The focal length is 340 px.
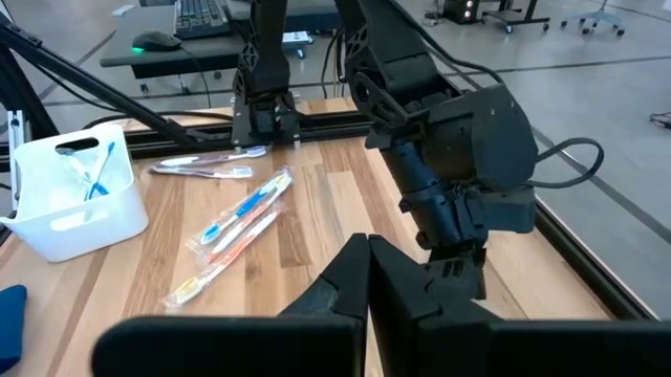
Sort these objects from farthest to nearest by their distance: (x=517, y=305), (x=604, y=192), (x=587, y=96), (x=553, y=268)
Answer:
(x=587, y=96) > (x=604, y=192) > (x=553, y=268) > (x=517, y=305)

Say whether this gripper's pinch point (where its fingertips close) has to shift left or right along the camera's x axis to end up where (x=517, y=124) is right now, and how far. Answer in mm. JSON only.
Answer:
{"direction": "right", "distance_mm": 123}

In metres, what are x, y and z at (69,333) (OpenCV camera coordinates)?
(-0.282, 0.153, 0.358)

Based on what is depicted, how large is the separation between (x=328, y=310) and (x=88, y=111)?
3.142 meters

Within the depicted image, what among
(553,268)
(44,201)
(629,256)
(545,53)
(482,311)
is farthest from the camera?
(545,53)

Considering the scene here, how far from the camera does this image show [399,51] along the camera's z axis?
0.979 feet

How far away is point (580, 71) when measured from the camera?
3.287m

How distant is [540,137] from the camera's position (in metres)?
2.354

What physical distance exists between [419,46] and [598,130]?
282.3 cm

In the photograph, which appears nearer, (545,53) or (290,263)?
(290,263)

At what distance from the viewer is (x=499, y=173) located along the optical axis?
9.59 inches

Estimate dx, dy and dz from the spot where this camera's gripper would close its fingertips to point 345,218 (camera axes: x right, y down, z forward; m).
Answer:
(0.004, 0.023, 0.385)

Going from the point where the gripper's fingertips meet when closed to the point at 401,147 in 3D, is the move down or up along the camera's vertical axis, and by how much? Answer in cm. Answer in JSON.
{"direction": "up", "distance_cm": 5.7}

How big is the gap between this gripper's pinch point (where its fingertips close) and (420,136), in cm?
20.3

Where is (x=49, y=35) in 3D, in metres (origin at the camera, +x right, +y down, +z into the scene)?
(-2.971, -1.606, 3.510)

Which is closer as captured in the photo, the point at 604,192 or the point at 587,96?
the point at 604,192

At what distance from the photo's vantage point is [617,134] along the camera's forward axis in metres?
2.392

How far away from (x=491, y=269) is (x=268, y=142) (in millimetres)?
420

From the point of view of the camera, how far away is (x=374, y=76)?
294 millimetres

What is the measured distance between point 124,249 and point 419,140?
40.2 cm

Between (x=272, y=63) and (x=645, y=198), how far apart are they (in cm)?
228.0

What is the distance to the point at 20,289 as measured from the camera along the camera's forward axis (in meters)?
0.382

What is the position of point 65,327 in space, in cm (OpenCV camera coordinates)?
(-29.1, 14.8, 36.3)

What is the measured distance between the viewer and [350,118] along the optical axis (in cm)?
70.3

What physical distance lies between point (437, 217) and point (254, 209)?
0.918 feet

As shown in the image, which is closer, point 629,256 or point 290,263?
point 290,263

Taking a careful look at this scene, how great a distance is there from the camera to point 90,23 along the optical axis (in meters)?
3.846
